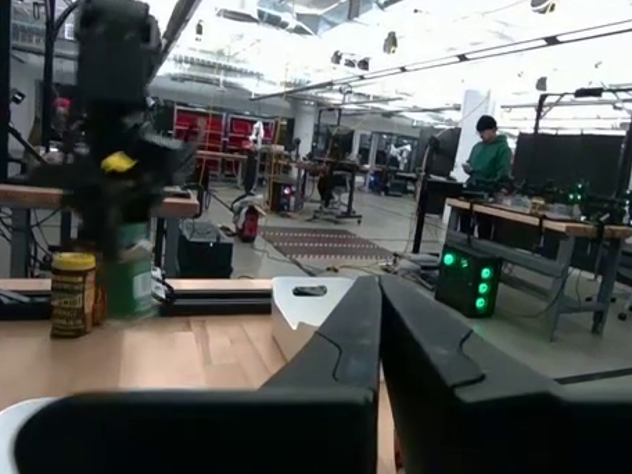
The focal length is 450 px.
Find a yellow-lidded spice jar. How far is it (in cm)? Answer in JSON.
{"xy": [74, 265], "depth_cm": 57.3}
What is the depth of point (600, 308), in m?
3.409
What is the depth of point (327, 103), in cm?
589.2
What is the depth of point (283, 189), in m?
5.877
